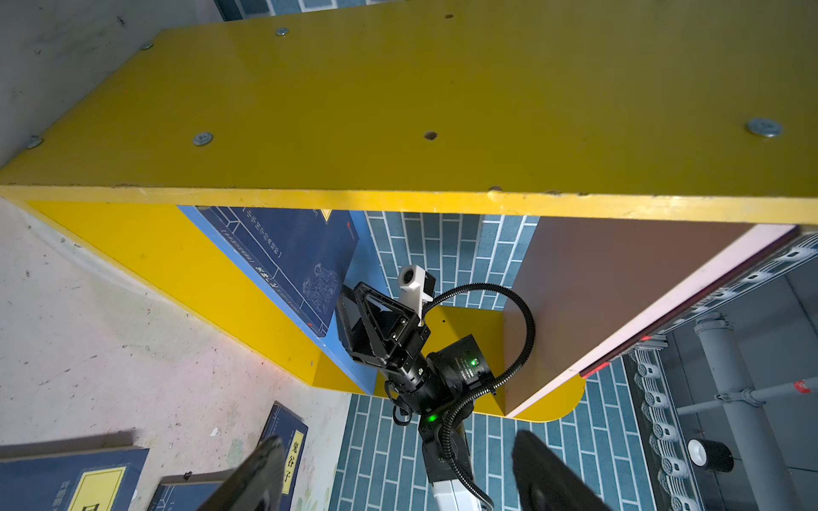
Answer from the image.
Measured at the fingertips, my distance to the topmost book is 19 centimeters.
